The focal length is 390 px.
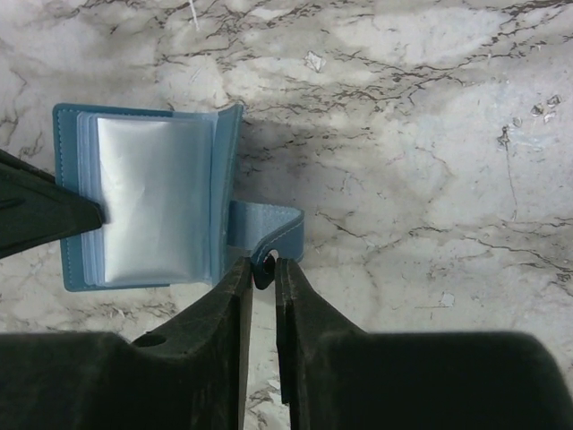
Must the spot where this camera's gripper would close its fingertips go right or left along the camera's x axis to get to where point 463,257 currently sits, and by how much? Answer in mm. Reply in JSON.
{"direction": "right", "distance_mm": 97}

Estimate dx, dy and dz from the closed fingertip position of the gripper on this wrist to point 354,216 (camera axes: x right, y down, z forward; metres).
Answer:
(0.044, -0.019, 0.060)

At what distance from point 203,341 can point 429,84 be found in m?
0.17

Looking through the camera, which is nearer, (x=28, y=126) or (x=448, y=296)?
(x=448, y=296)

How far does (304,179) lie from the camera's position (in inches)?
8.44

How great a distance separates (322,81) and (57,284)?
243mm

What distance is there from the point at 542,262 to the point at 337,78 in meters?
0.13

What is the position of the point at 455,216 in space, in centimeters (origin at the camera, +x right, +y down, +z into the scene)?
(8.4, 0.1, 19.3)

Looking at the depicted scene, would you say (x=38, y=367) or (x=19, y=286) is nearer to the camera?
(x=38, y=367)

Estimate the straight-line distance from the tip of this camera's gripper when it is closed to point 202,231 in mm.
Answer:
66

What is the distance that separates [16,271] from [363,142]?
284mm

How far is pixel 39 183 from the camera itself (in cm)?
18.4

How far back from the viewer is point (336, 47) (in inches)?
7.78

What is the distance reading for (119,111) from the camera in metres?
0.20

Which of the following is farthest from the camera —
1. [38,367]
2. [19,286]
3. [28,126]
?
[19,286]

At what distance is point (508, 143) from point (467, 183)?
0.03 metres

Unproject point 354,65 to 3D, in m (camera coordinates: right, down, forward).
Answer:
(0.035, -0.075, 0.196)

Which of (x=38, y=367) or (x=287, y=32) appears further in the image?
(x=287, y=32)

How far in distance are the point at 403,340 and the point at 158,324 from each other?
0.851 ft

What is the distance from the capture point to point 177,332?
0.08 metres

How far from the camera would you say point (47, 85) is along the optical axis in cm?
26.1

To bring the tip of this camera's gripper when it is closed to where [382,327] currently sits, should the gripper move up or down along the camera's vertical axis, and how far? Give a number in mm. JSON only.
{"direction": "down", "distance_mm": 43}

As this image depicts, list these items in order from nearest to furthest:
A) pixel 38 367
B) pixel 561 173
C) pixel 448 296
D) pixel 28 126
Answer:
pixel 38 367 < pixel 561 173 < pixel 448 296 < pixel 28 126

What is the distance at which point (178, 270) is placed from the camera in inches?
8.30

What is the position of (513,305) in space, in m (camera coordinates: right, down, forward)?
(0.112, 0.044, 0.191)

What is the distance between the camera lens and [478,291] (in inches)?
7.67

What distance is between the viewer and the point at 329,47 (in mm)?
199
